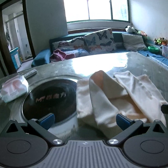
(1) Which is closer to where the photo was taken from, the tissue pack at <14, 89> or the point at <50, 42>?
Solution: the tissue pack at <14, 89>
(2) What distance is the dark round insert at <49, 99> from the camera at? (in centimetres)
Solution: about 30.5 cm
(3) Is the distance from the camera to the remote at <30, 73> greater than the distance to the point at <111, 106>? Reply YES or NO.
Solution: YES
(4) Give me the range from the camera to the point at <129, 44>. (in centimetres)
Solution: about 185.4 cm
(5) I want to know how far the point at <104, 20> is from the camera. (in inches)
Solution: about 92.6 in
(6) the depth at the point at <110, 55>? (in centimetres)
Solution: about 58.7 cm
